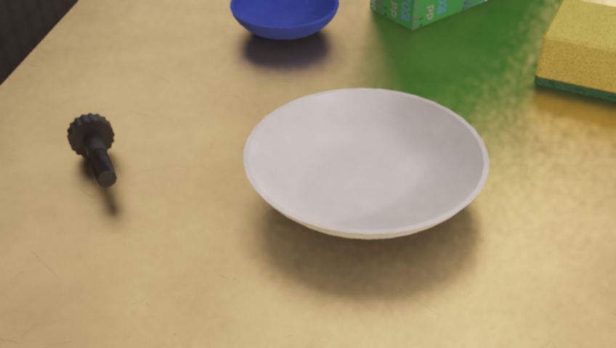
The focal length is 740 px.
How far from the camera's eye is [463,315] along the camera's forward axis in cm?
37.2

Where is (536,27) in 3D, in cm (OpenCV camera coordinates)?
(19.1, -12.2, 61.8)

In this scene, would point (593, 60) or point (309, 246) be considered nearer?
point (309, 246)

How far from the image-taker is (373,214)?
0.427 m

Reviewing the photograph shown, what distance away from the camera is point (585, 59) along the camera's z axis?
1.699 feet

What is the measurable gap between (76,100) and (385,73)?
230 millimetres

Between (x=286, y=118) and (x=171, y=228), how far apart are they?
0.342ft

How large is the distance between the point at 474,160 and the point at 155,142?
209mm

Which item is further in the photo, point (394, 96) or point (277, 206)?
point (394, 96)

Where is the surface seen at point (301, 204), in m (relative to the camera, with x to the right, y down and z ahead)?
(-0.004, 0.018, 0.433)

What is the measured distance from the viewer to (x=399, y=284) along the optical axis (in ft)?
1.277

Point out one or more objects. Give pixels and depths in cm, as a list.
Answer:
- bolt (94, 145): 45.8 cm

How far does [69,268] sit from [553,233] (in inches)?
10.63

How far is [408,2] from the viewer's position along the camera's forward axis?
23.89 inches

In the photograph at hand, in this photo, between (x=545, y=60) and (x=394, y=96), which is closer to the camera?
(x=394, y=96)

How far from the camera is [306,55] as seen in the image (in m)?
0.586

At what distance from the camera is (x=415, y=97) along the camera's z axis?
0.480 meters

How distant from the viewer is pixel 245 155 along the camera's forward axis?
432 millimetres
